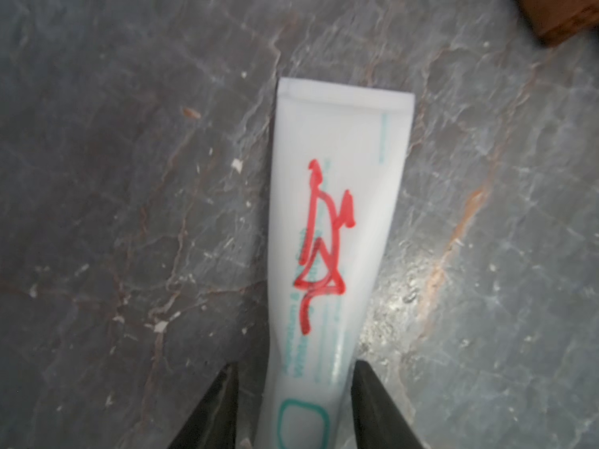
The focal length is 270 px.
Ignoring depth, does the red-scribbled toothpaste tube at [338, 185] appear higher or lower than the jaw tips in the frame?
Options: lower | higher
higher

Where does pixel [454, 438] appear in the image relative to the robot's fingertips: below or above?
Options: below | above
below

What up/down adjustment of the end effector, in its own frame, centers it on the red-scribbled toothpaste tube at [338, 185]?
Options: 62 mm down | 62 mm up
62 mm up

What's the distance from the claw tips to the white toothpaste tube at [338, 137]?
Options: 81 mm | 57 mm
81 mm

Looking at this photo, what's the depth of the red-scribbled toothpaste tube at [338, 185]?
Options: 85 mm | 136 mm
85 mm

